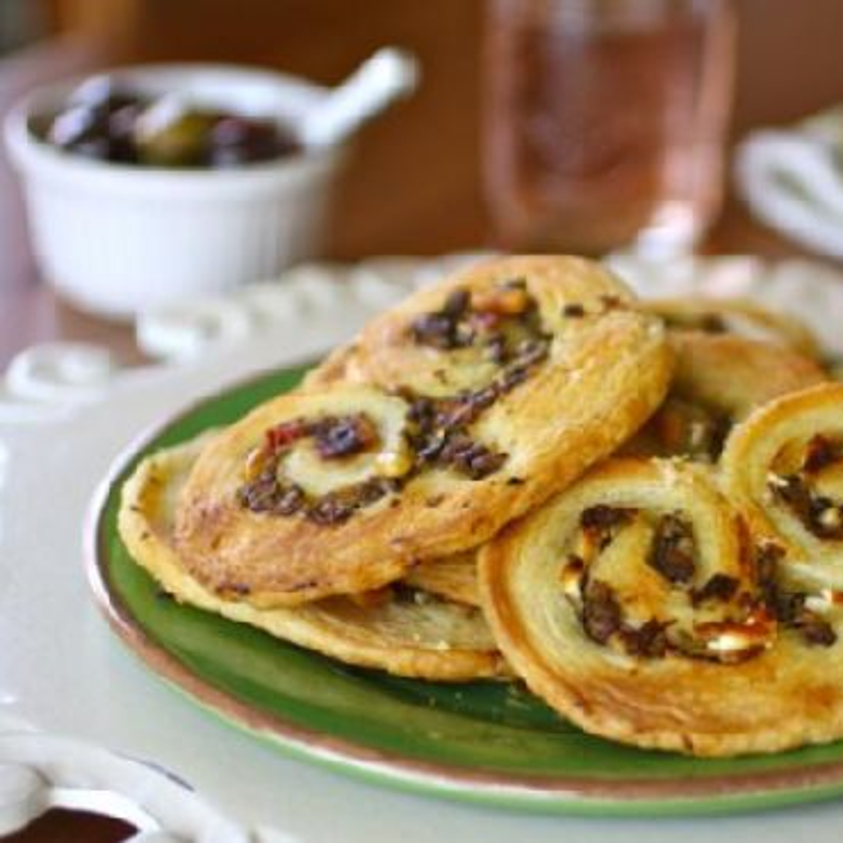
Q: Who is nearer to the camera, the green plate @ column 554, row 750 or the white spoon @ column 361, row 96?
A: The green plate, I think.
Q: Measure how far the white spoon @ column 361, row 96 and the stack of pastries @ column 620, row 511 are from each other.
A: They're about 29.8 centimetres apart.
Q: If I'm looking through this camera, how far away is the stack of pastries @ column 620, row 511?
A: Its depth is about 61.9 centimetres.
